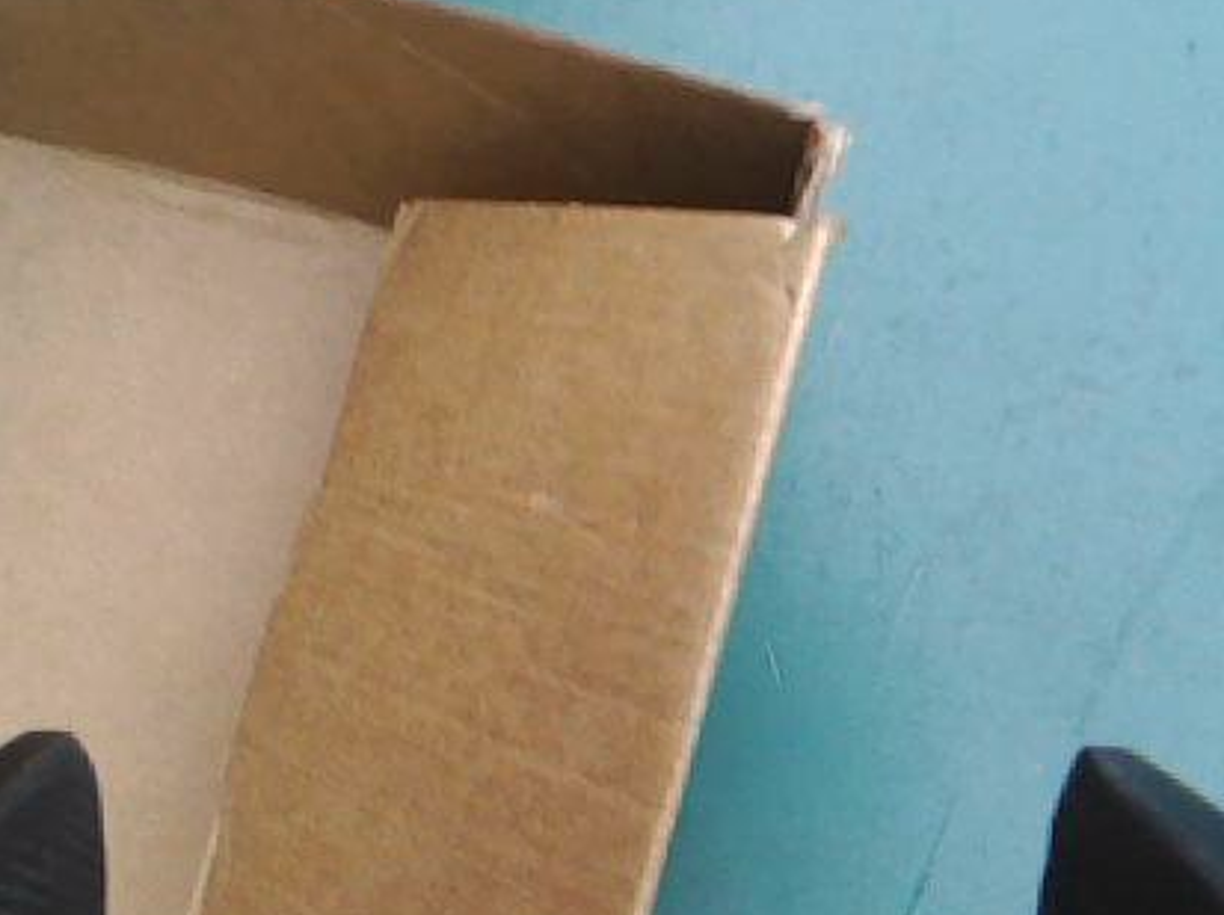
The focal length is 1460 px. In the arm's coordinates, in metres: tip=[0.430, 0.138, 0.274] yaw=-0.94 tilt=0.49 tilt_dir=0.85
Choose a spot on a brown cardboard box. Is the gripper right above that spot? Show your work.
Brown cardboard box: at (60, 282)
Going straight down, the gripper lands at: (623, 772)
Offset right in the image ≈ -0.135 m
Offset up in the image ≈ 0.091 m
Image right, in the arm's axes = (cos(yaw), sin(yaw)) = (cos(-0.94), sin(-0.94)) = (0.590, -0.808)
Image up, in the arm's axes = (-sin(yaw), cos(yaw)) = (0.808, 0.590)
Move = offset right × image right + offset up × image up = -0.135 × (0.590, -0.808) + 0.091 × (0.808, 0.590) = (-0.006, 0.163) m
New position = tip + move = (0.430, 0.138) + (-0.006, 0.163) = (0.424, 0.301) m
Length of the move = √((-0.006)² + 0.163²) = 0.163 m
Lined up (within 0.02 m)? 0.163 ≥ 0.02, so no
